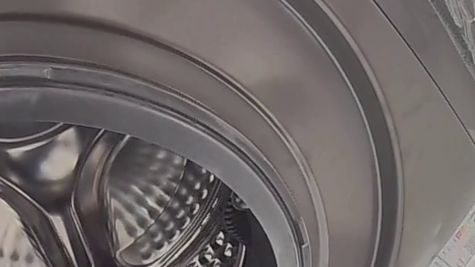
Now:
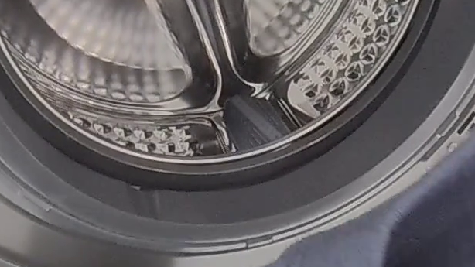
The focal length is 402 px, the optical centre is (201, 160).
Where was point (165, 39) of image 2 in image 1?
[32, 251]
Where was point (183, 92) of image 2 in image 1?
out of view
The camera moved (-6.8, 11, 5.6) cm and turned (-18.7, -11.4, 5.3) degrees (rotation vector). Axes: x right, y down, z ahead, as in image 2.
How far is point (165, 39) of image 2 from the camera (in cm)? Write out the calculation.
Same point in image 1: (32, 251)
Lens distortion: too large to triangulate
Depth ≈ 47.9 cm
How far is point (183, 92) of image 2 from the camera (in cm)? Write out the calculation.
Same point in image 1: out of view, so can't triangulate
Depth ≈ 53.3 cm
